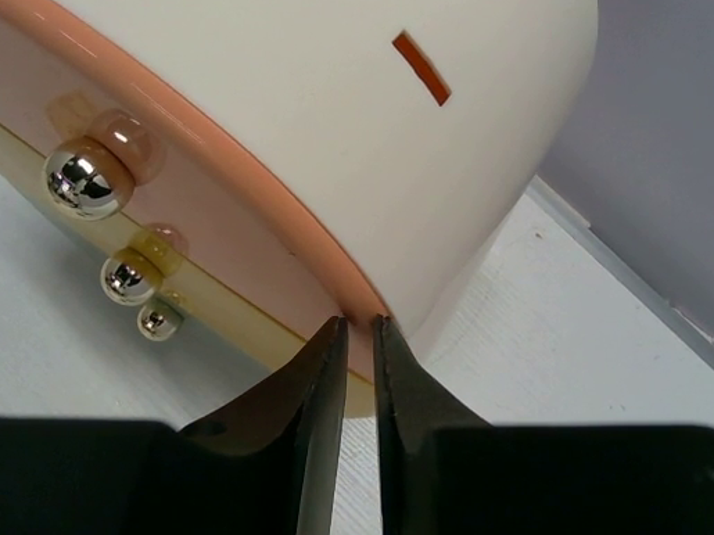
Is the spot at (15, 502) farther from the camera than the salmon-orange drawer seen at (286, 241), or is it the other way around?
The salmon-orange drawer seen at (286, 241).
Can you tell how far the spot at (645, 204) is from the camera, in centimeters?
Approx. 40.4 centimeters.
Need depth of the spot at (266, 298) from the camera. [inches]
Approx. 7.0 inches.
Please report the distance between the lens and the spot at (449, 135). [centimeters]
Approx. 15.6 centimeters.
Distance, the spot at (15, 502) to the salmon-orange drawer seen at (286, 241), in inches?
Approx. 4.1 inches.
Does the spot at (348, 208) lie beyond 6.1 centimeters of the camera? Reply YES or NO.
YES.
